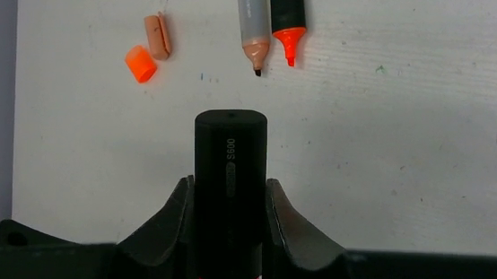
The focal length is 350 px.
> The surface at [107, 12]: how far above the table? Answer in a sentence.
Measured up from the table, the surface at [107, 12] is at 0.0 inches.
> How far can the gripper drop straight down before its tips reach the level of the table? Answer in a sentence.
The fingertips are 5.5 inches off the table.
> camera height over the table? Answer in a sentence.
The lens's height over the table is 10.3 inches.
